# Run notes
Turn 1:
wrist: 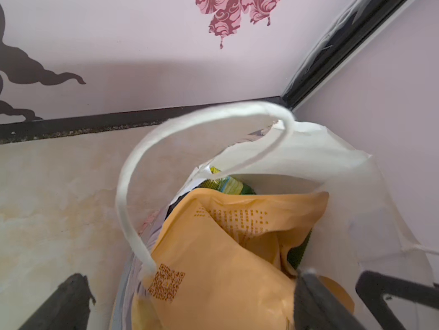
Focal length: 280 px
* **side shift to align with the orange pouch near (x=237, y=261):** right: 3 cm
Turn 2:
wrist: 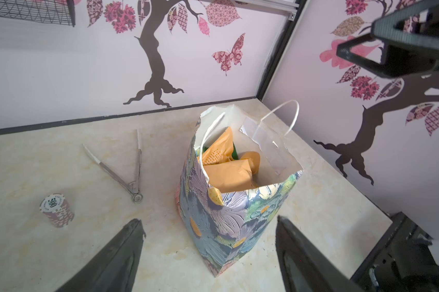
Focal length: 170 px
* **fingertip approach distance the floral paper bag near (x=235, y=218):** 10 cm
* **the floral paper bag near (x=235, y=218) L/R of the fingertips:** right
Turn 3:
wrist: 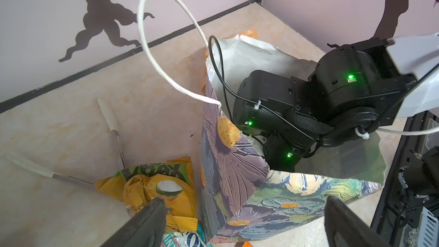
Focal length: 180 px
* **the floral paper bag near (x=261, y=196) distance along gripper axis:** 4 cm
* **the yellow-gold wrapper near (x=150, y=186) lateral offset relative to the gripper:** left: 14 cm
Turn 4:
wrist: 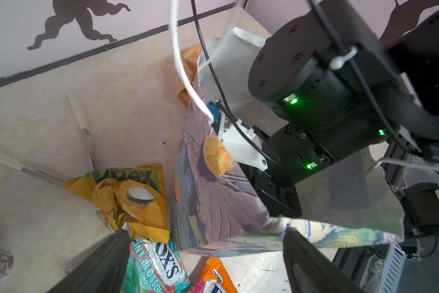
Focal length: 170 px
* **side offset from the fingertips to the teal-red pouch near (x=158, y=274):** left: 7 cm
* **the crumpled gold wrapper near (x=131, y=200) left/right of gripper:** left
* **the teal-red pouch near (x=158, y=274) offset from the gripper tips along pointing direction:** 9 cm
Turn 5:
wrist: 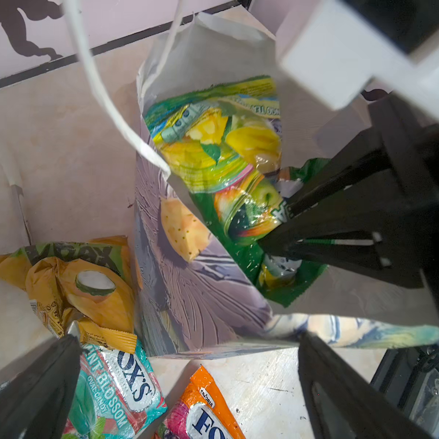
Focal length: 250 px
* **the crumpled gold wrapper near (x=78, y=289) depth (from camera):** 25 cm
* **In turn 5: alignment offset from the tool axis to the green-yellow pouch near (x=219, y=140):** right: 2 cm; up: 6 cm
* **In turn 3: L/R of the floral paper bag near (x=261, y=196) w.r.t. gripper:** right
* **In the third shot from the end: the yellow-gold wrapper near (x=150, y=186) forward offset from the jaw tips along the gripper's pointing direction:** 14 cm
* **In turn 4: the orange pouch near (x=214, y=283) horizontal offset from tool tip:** right: 2 cm
